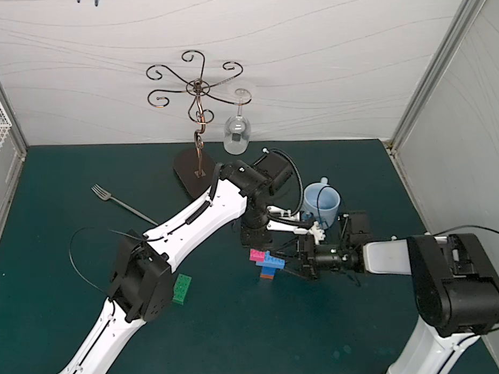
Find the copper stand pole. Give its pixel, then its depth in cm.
(198, 90), 91.6 cm
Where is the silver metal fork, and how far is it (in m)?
(101, 192), 1.133 m
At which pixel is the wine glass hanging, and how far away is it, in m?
(237, 133), 1.003 m
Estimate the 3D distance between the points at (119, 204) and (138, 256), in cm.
50.8
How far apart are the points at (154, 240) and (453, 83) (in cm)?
92.0
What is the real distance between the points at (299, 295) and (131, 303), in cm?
48.9
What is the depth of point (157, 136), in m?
1.266
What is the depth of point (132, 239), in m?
0.589
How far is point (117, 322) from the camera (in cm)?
61.4
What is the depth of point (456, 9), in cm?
94.3
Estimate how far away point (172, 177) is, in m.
1.176
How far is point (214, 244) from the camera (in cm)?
64.4
